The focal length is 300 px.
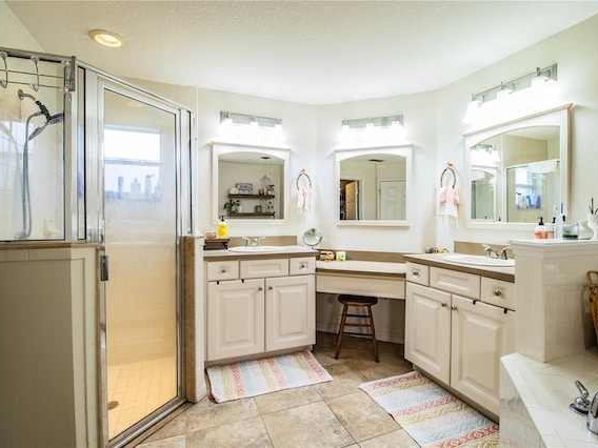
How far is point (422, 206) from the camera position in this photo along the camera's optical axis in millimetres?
2705

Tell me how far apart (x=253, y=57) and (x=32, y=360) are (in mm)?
2102

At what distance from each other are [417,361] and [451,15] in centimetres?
219

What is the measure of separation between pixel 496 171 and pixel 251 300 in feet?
6.79

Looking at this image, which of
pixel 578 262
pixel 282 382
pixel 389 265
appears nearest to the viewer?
pixel 578 262

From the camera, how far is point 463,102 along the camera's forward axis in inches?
95.2

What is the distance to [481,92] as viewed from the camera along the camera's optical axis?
2.27 metres

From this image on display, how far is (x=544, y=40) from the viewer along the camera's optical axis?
1.86 metres

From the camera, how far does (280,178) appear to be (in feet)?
9.65

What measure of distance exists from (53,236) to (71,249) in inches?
5.9

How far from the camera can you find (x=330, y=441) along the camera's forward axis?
61.7 inches

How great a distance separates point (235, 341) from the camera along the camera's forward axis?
2313 mm

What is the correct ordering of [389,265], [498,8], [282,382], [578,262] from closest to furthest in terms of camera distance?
[578,262] < [498,8] < [282,382] < [389,265]

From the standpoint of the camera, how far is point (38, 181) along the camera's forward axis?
148cm

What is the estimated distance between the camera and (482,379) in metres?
1.65

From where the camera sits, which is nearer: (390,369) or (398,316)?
(390,369)

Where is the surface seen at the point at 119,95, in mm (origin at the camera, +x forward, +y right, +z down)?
(1610, -936, -674)

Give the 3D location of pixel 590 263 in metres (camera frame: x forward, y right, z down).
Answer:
(1.37, 1.35, 0.18)

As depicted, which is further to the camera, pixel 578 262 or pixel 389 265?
pixel 389 265

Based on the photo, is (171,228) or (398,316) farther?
(398,316)

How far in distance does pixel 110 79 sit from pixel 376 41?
5.08 feet

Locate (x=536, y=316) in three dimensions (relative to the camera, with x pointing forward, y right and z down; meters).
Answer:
(1.27, 1.02, 0.40)

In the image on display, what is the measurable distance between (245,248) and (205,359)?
898 mm
